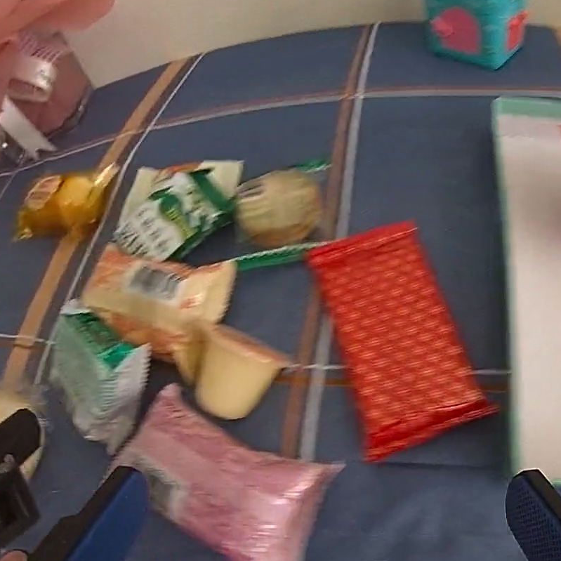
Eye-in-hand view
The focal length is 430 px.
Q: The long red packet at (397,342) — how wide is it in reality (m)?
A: My estimate is 0.057 m.
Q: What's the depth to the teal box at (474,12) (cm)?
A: It's roughly 24.9 cm from the lens.
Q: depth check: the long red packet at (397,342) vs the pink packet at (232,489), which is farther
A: The more distant is the long red packet.
